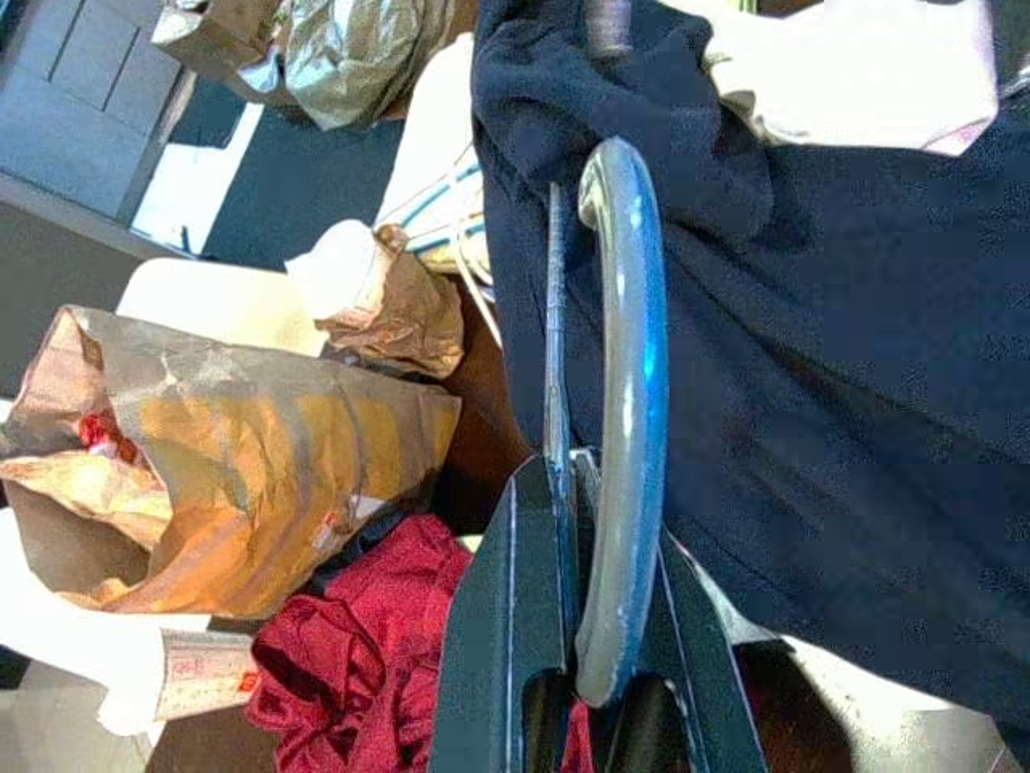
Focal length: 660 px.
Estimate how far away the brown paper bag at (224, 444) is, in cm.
39.0
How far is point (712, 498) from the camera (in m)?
0.27
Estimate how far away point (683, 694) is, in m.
0.07
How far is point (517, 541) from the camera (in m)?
0.08
